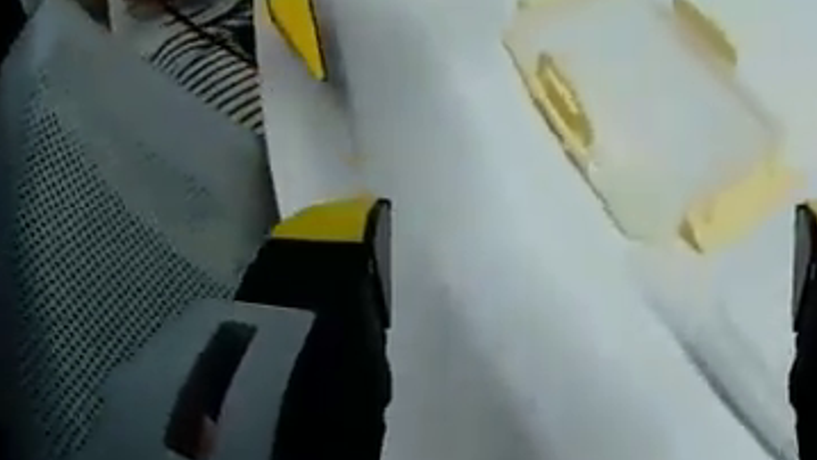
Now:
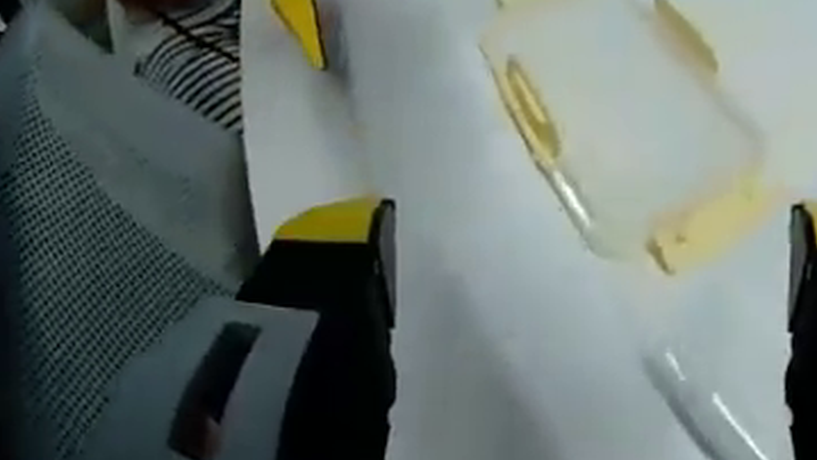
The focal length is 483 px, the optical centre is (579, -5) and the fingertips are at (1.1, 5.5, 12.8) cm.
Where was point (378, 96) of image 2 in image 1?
[377, 107]
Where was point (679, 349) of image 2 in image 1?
[710, 322]
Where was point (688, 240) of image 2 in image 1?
[714, 221]
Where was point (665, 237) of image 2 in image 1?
[696, 219]
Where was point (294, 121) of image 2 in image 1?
[294, 128]
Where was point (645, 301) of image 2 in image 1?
[675, 278]
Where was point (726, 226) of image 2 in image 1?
[749, 208]
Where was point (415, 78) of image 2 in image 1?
[410, 92]
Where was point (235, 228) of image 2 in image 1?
[251, 226]
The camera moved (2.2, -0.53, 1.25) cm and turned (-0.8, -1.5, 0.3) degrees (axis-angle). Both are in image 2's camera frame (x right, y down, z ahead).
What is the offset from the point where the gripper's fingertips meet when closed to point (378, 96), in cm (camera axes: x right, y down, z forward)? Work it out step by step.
Same point in image 1: (377, 107)
Lens distortion: too large to triangulate
Estimated depth ≈ 27.2 cm
Right of the camera ≈ -12.2 cm
Down from the camera ≈ 6.2 cm
Offset = (right, down, depth) − fingertips = (-12.2, 6.2, 27.2) − (1.1, 5.5, 12.8) = (-13.3, 0.7, 14.4) cm
Is that point where the fingertips would close? no
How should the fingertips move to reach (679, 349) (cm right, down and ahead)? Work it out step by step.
Same point in image 1: (710, 322)
Lens distortion: too large to triangulate
Estimated depth ≈ 16.3 cm
Right of the camera ≈ 4.3 cm
Down from the camera ≈ 15.2 cm
Offset = (right, down, depth) − fingertips = (4.3, 15.2, 16.3) − (1.1, 5.5, 12.8) = (3.2, 9.7, 3.5) cm
Is that point where the fingertips would close? no
